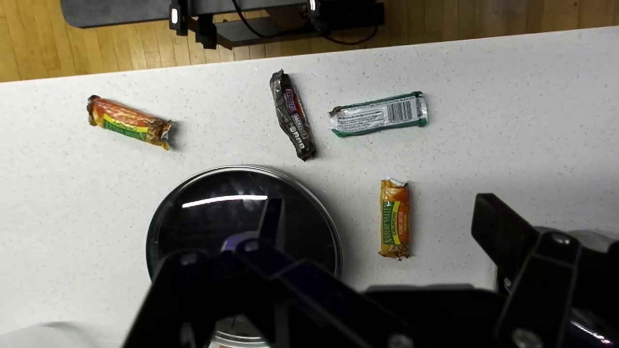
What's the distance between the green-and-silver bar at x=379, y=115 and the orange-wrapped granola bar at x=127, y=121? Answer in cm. 35.2 cm
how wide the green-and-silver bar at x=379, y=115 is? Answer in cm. 4.0 cm
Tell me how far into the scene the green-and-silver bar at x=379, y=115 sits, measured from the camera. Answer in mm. 473 mm
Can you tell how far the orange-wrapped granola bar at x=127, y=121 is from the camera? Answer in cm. 49.9 cm
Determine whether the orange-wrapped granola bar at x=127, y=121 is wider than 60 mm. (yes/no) no
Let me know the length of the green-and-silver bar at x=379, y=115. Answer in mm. 132 mm
